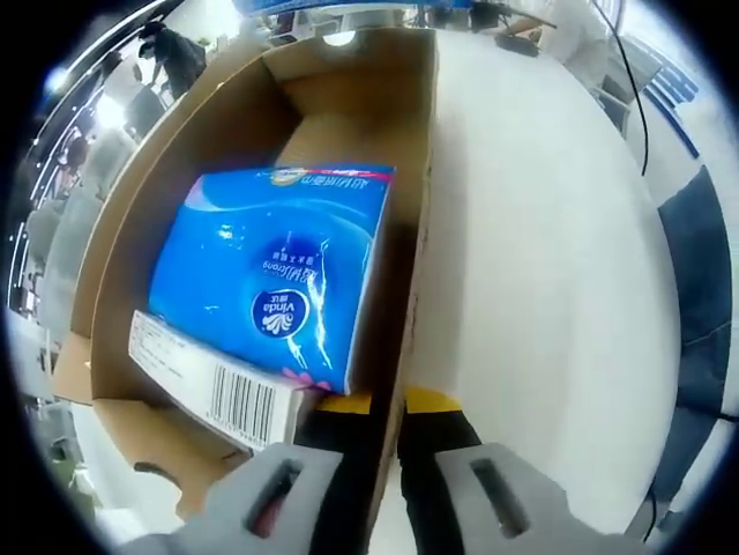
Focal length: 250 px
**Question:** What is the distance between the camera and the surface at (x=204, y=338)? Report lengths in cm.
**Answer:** 8.3 cm.

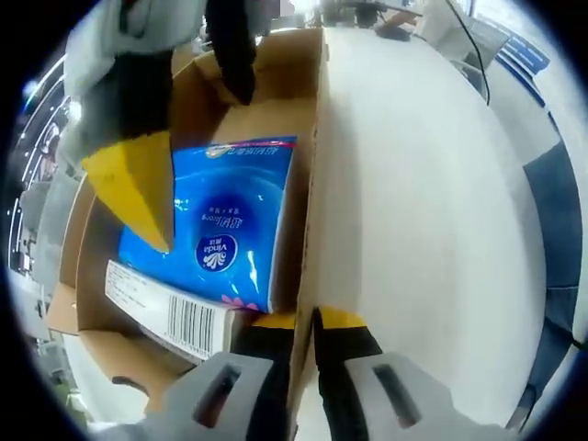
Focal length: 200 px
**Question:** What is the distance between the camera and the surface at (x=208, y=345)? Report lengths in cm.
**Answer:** 6.6 cm.

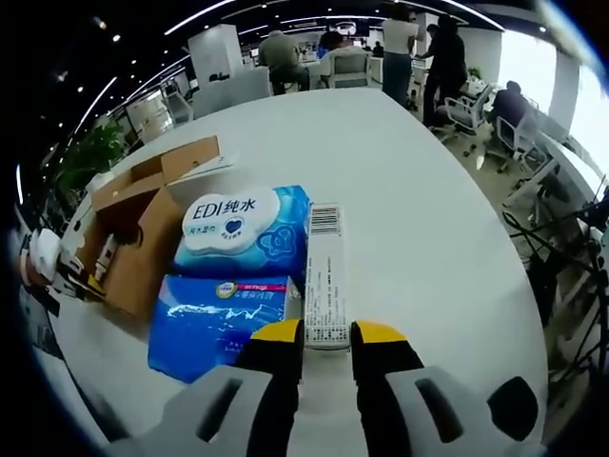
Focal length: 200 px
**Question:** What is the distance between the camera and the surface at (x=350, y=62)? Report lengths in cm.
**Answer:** 154.0 cm.

